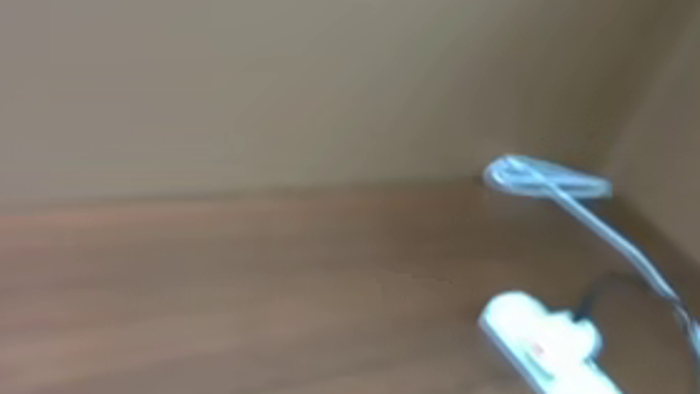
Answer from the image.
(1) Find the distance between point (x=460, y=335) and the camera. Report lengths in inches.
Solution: approximately 29.5 inches
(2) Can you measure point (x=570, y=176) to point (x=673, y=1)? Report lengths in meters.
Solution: approximately 0.267 meters
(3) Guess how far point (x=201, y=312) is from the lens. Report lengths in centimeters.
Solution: approximately 67.9 centimeters
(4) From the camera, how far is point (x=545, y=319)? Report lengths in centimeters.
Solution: approximately 71.2 centimeters
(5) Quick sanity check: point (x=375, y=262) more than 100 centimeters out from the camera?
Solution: no
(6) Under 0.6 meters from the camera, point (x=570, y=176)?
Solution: no
